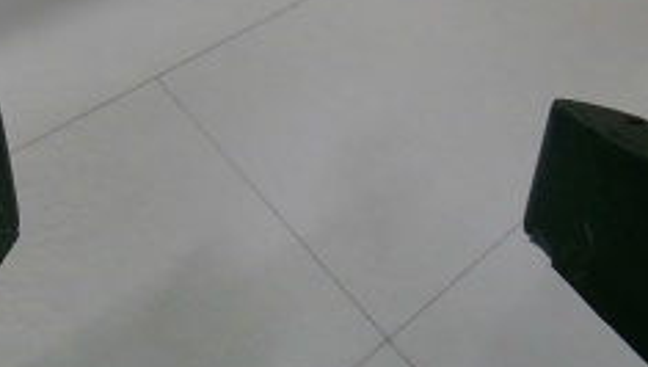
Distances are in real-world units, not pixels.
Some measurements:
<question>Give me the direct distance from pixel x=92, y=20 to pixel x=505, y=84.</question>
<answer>0.125 m</answer>
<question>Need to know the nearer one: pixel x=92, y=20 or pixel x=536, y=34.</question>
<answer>pixel x=92, y=20</answer>
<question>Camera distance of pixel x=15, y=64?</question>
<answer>0.156 m</answer>
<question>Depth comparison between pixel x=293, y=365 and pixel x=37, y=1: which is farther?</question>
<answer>pixel x=37, y=1</answer>
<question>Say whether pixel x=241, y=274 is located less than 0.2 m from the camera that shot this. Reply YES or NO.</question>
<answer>YES</answer>
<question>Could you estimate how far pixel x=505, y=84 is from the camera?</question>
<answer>0.189 m</answer>
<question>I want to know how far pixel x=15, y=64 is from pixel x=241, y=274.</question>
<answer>0.088 m</answer>
